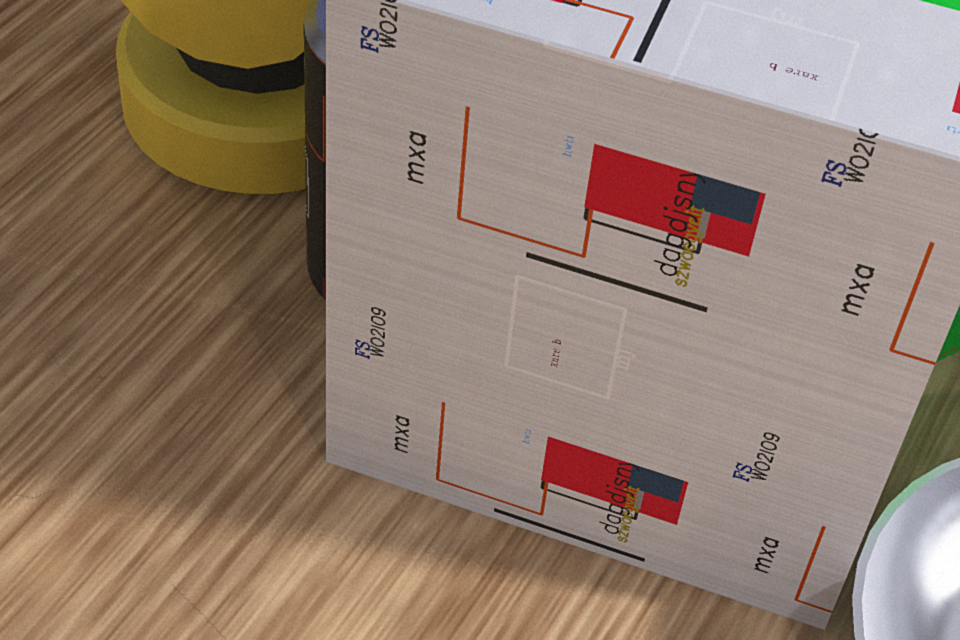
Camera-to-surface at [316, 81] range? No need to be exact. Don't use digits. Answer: five hundred fifty-three millimetres
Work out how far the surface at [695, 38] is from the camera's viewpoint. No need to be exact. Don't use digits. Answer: four hundred twenty-four millimetres
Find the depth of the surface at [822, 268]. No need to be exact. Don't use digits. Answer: four hundred forty-one millimetres
